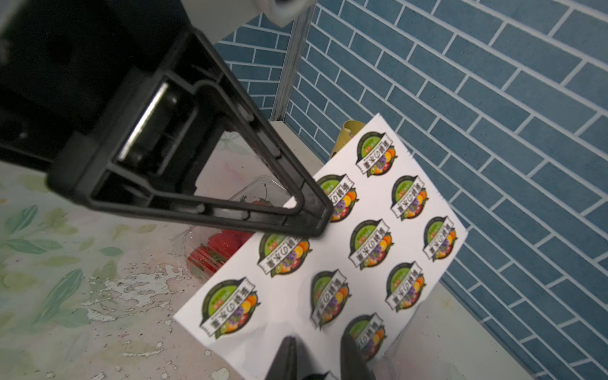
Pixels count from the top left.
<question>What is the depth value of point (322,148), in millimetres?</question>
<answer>751 mm</answer>
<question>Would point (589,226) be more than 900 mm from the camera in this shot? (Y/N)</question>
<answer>N</answer>
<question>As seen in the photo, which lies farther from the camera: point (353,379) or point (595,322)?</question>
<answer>Point (595,322)</answer>
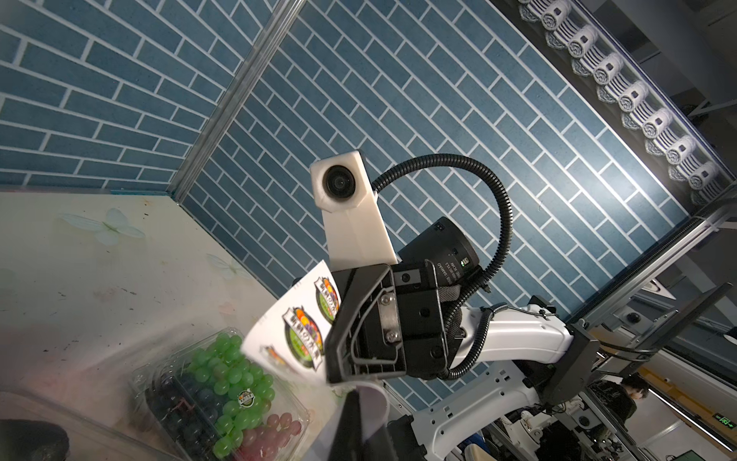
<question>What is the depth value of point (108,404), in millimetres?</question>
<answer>301 mm</answer>
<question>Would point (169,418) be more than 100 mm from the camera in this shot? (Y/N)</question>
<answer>Y</answer>
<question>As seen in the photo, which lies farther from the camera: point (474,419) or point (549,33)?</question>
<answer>Point (549,33)</answer>
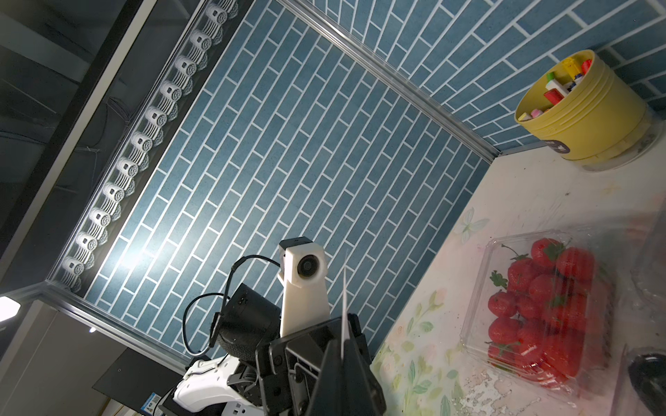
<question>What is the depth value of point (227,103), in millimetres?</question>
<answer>691 mm</answer>
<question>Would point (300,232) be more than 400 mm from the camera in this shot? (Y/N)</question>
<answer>Y</answer>
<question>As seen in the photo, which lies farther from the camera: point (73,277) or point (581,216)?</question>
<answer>Point (73,277)</answer>
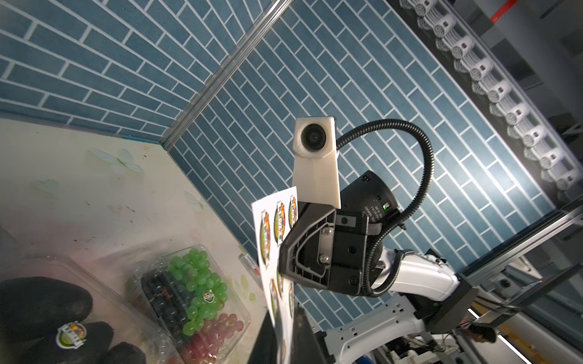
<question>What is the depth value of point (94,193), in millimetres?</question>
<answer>406 mm</answer>
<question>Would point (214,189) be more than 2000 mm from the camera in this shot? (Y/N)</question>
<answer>N</answer>
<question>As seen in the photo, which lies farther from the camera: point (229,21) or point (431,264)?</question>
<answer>Point (229,21)</answer>
